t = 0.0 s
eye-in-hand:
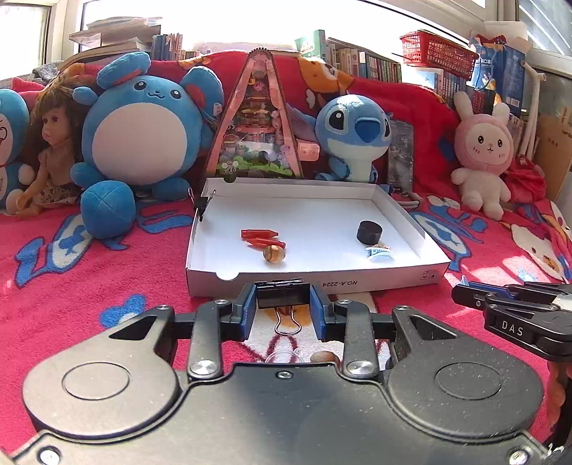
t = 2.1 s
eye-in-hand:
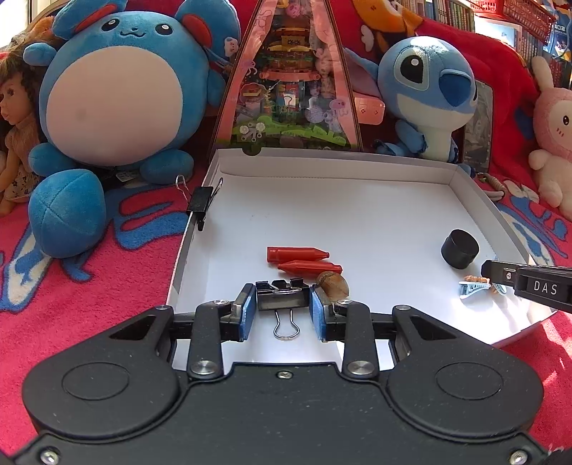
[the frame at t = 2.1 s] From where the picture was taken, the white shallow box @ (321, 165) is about 11.1 in away.
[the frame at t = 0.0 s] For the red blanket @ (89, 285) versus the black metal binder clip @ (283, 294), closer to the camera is the black metal binder clip.
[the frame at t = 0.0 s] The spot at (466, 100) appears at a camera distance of 20.4 in.
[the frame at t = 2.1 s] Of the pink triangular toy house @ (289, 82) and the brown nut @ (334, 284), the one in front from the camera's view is the brown nut.
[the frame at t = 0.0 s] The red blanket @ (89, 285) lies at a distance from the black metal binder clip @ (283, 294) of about 8.8 in.
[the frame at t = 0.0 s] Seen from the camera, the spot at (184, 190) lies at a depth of 16.0 in.
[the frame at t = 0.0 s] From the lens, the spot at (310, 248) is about 13.1 in away.
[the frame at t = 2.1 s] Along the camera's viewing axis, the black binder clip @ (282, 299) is 6.4 in out.
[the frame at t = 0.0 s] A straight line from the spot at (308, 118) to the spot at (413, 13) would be 23.0 in long.
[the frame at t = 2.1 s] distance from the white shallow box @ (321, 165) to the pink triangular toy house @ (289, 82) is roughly 3.8 in
